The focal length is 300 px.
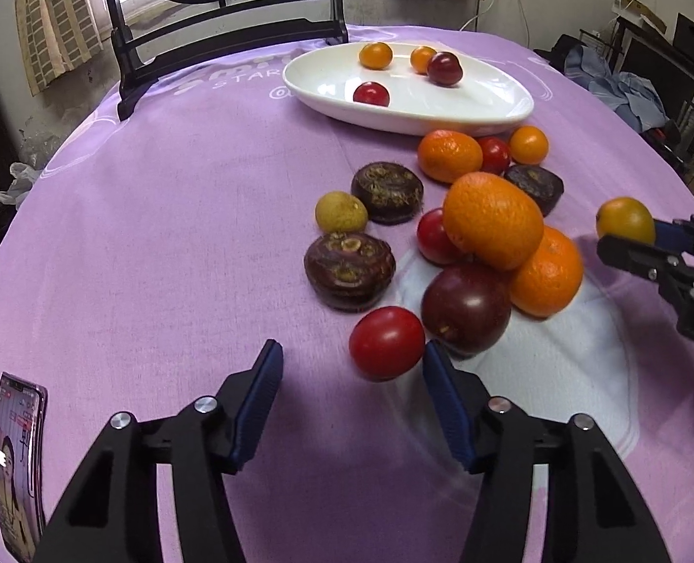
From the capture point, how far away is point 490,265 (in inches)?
4.49

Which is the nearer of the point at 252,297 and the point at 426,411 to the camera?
the point at 426,411

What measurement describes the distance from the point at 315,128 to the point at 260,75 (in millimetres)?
164

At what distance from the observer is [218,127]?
0.241 m

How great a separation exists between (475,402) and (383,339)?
1.72 inches

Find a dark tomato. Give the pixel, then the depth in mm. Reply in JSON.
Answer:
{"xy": [464, 309], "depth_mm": 110}

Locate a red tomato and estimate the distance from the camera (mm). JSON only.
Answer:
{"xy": [386, 341], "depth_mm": 111}

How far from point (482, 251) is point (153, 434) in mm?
128

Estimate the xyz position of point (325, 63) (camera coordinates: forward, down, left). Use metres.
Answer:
(0.291, -0.257, 0.026)

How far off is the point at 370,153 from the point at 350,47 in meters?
0.228

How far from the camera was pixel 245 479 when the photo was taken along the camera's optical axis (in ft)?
0.335

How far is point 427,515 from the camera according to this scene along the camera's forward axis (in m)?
0.092

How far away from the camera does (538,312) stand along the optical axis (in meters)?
0.127

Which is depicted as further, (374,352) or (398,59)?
(398,59)

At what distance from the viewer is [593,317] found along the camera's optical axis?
0.442 ft

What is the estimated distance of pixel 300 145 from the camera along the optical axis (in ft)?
0.711

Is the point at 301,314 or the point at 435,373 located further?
the point at 301,314

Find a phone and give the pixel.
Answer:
[18, 460]

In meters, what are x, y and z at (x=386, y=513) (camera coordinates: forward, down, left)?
(0.094, 0.093, -0.015)

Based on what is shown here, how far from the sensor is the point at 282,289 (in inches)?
5.93
